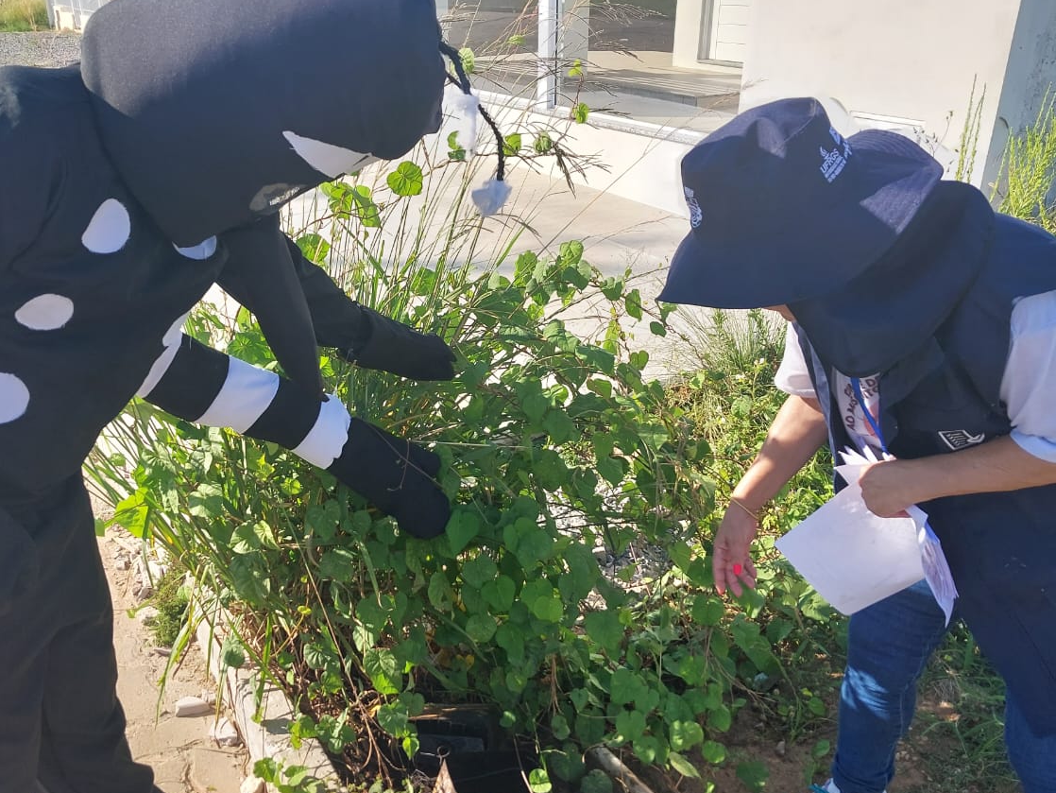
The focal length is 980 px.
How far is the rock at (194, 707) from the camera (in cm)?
234.4
